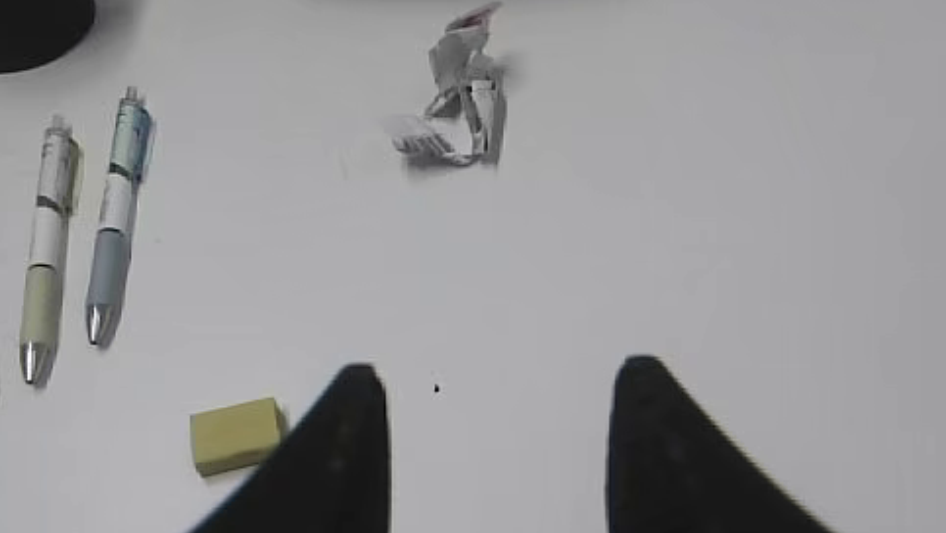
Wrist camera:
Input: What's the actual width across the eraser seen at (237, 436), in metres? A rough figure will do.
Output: About 0.03 m across.
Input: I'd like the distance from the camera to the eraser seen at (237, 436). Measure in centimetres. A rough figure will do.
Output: Roughly 35 cm from the viewpoint.
